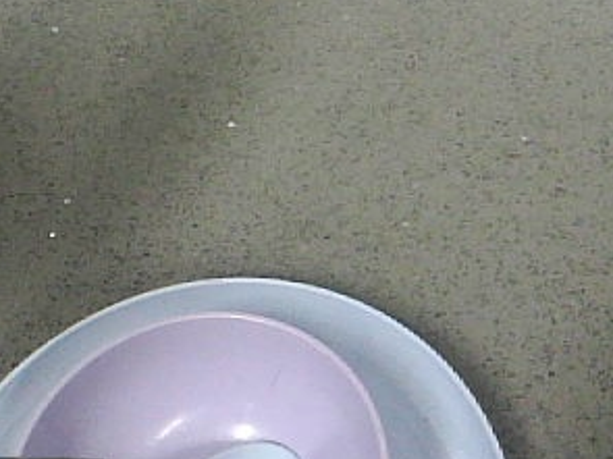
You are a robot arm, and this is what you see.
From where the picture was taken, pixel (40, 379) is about 431 mm away.
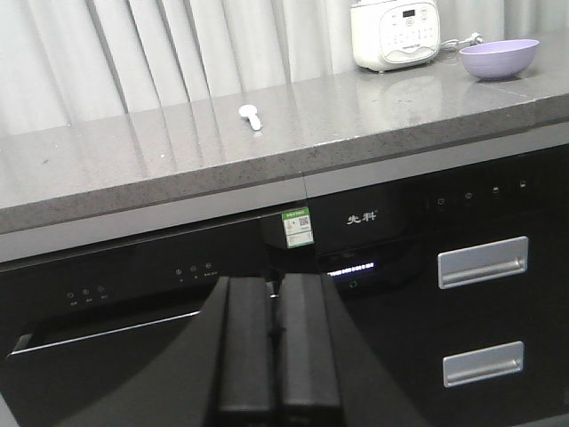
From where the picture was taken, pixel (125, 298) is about 738 mm away.
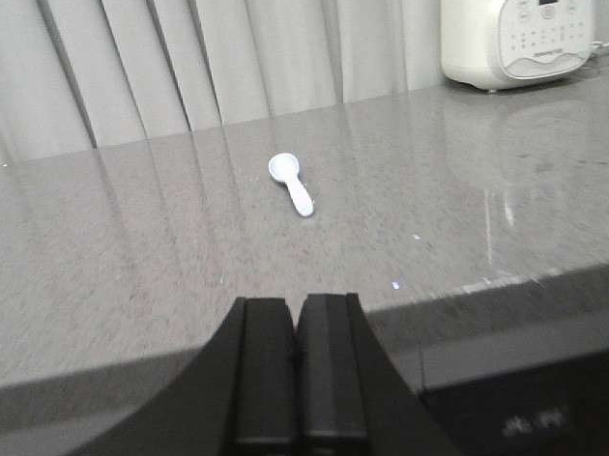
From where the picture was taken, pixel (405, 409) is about 79 mm away.
